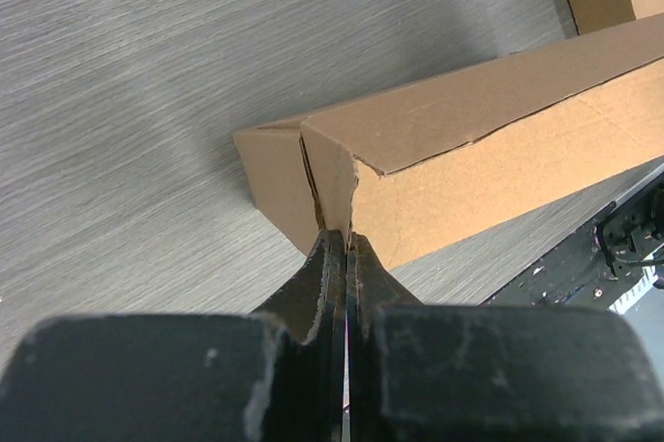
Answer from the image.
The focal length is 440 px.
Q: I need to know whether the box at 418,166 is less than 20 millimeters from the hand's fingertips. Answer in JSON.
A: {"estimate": false}
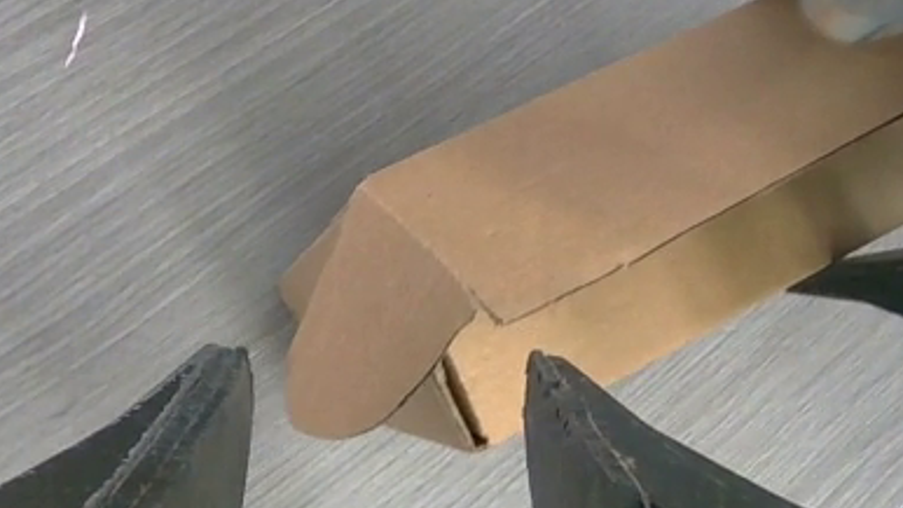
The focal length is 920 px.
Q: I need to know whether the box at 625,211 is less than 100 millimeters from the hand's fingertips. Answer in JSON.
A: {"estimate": true}
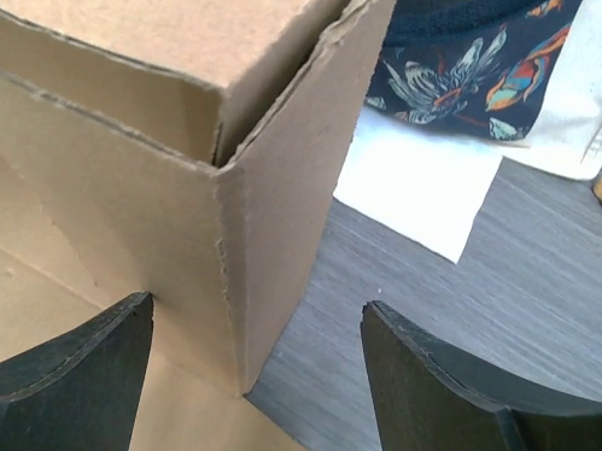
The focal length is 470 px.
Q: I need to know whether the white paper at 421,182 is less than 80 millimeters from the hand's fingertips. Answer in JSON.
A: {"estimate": false}
